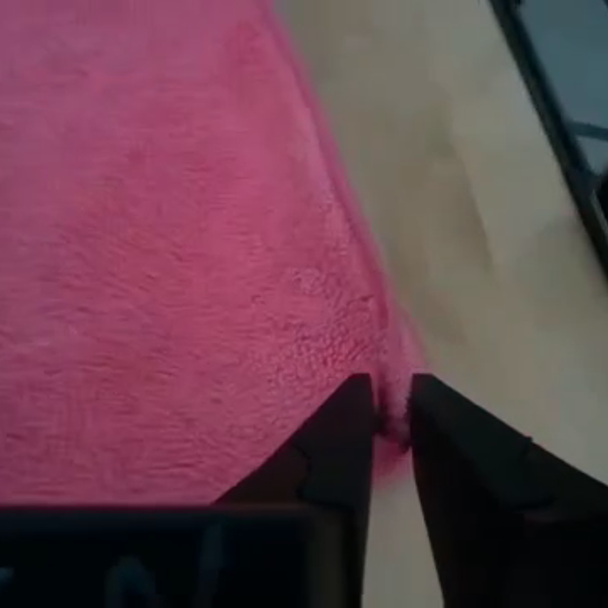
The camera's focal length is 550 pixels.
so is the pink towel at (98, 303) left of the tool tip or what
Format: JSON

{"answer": true}

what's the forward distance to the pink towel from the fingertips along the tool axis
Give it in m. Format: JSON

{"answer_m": 0.040}

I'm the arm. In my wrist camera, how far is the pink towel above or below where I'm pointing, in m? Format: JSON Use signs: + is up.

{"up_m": 0.008}

